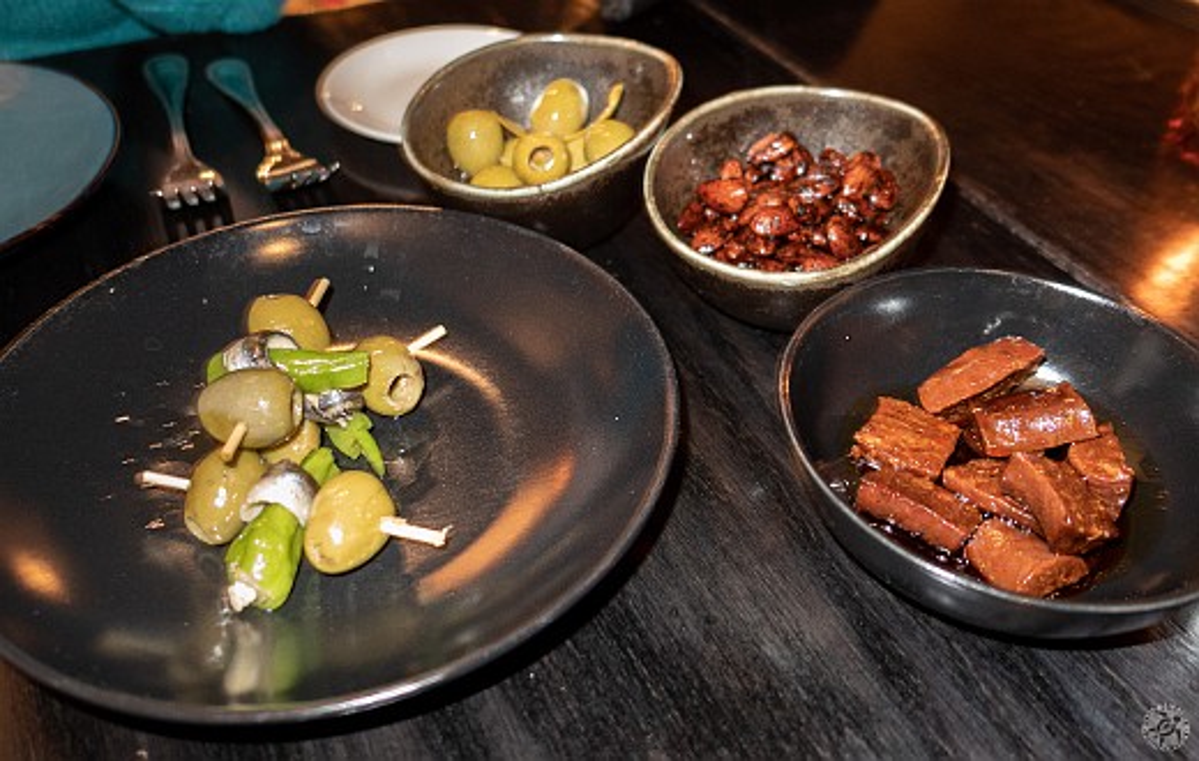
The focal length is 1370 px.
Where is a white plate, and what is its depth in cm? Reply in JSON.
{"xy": [393, 74], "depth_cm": 70.3}
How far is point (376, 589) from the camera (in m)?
0.446
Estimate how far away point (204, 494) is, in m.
0.454
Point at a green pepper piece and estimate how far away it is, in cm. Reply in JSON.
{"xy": [310, 367], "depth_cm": 47.9}
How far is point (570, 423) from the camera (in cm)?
48.2
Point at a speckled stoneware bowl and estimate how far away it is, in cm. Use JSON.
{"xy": [815, 132], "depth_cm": 58.4}
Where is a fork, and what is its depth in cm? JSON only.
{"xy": [185, 162], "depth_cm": 62.9}
